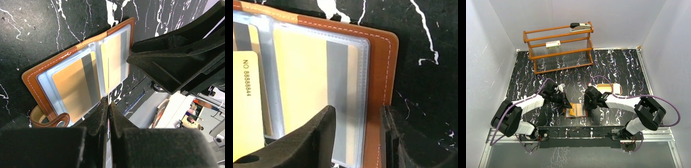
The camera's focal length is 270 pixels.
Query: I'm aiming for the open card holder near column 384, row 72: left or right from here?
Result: right
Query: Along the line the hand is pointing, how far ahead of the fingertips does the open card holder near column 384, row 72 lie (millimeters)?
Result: 10 millimetres
